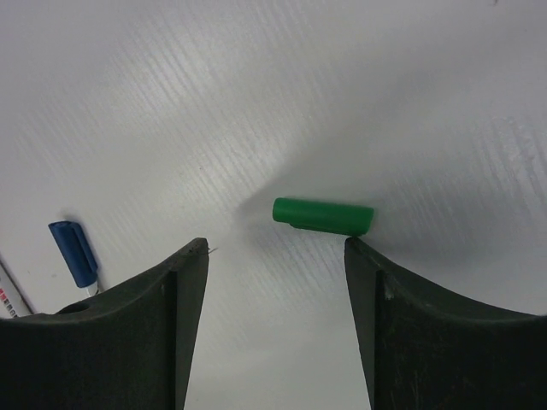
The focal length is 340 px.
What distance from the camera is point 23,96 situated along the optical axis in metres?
0.172

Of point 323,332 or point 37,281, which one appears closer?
point 323,332

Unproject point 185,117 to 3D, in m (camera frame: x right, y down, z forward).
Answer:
(-0.042, -0.041, 0.150)

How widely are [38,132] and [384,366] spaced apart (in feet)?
0.653

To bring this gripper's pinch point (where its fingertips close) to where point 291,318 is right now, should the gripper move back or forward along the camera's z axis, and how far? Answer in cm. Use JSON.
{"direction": "forward", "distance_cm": 2.5}

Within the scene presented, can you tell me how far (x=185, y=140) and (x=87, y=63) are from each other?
5.8cm

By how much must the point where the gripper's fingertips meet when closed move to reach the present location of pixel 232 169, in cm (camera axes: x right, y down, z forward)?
(-2.0, -3.4, 0.3)

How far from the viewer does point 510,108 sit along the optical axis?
113 millimetres

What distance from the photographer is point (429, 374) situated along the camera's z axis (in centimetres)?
6.8

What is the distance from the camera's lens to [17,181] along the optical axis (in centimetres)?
19.6

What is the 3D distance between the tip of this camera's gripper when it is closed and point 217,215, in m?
0.035

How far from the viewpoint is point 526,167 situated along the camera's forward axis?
0.389 feet

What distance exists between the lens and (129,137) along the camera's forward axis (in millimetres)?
163

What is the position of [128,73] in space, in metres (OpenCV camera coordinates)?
(-0.068, -0.061, 0.150)

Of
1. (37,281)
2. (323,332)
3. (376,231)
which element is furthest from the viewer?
(37,281)

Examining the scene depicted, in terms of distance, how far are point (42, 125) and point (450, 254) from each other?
21.0cm

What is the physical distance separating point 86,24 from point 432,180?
16.3cm

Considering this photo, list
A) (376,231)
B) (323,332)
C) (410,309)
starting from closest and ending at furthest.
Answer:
(410,309) → (376,231) → (323,332)

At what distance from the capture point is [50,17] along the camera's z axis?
0.496ft

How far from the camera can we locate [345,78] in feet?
0.410

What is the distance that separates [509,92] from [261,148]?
0.303 ft

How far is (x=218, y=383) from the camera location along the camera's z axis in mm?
211

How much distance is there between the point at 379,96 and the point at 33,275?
244 mm

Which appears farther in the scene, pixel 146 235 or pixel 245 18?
pixel 146 235

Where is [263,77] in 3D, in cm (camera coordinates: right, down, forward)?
(-0.6, -5.3, 13.4)

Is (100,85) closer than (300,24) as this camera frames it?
No

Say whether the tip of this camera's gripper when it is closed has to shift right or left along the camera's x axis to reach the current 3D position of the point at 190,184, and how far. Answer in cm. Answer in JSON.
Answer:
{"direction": "left", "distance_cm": 4.2}
